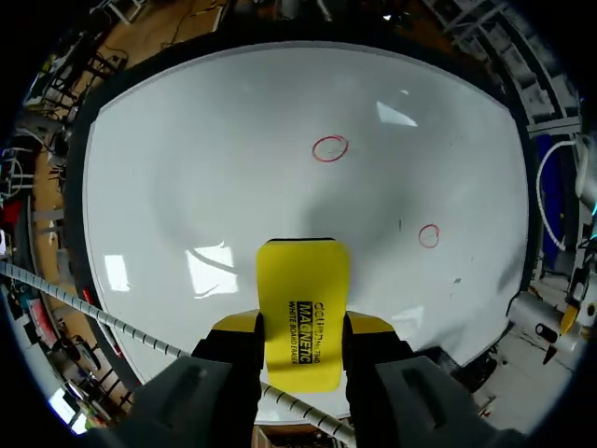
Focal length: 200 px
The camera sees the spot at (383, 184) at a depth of 19.0cm.
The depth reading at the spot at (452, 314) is 22.0cm.
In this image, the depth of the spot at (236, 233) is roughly 18.4cm.
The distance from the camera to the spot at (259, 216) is 18.4cm.
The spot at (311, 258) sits 9.1cm from the camera.
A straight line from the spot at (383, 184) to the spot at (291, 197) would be 9.7cm long.
